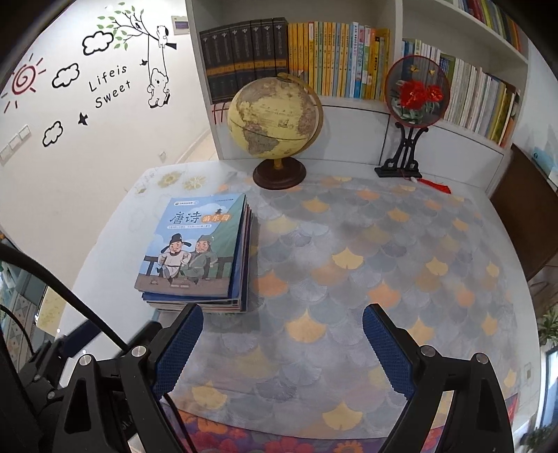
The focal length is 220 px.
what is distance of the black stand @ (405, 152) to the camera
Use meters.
0.477 m

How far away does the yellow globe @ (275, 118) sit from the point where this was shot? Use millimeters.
337 mm

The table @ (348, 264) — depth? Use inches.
14.3 in

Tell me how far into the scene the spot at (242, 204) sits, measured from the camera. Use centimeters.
38.5 cm

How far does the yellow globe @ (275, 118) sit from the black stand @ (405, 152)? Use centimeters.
38.0 cm

